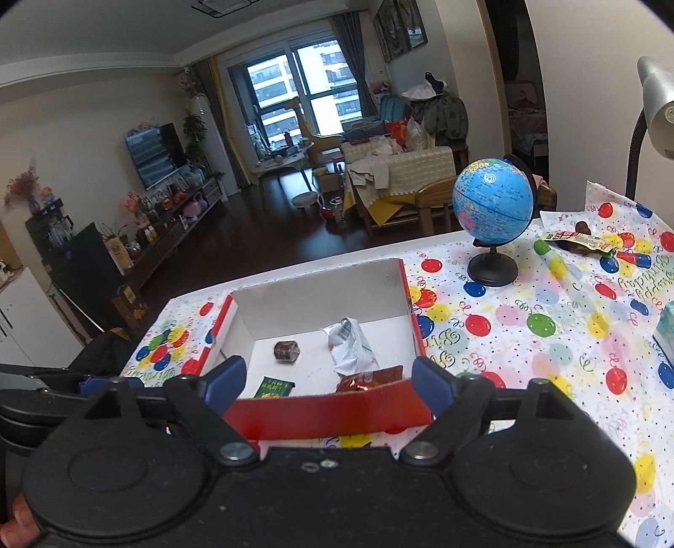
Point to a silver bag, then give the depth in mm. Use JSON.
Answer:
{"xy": [352, 348], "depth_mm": 427}

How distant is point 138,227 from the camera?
111.41 inches

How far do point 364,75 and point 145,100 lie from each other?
308.7 centimetres

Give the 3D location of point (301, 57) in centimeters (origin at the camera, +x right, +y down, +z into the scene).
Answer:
(-45.5, -347.9, 381.0)

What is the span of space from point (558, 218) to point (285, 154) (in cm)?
348.9

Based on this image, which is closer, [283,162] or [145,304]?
[145,304]

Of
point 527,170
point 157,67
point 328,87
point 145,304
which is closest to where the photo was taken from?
point 527,170

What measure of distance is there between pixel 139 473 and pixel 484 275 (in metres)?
0.557

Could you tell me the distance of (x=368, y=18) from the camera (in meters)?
3.225

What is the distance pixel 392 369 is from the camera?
0.377 meters

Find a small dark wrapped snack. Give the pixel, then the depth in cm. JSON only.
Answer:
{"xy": [287, 350], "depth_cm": 47.2}

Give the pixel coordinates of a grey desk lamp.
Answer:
[657,110]

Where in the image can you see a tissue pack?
(668, 329)

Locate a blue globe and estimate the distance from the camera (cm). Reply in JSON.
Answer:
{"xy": [493, 202], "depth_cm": 39.8}

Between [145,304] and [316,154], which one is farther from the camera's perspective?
[316,154]

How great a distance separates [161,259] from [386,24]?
11.416 ft

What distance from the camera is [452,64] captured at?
5.050 ft

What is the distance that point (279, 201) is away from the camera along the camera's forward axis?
3.650 m

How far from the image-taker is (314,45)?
3681 mm

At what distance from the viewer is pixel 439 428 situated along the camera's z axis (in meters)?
0.065

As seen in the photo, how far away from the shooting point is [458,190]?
44.4cm

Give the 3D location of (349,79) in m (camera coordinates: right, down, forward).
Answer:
(0.272, -3.154, 4.018)

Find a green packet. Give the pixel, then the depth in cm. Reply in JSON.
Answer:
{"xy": [273, 387], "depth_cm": 43.2}
